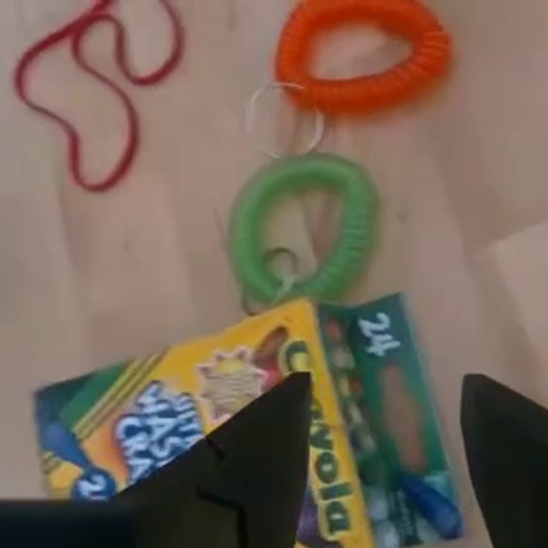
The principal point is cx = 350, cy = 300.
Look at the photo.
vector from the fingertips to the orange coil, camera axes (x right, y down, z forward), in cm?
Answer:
(-0.5, -8.4, 6.1)
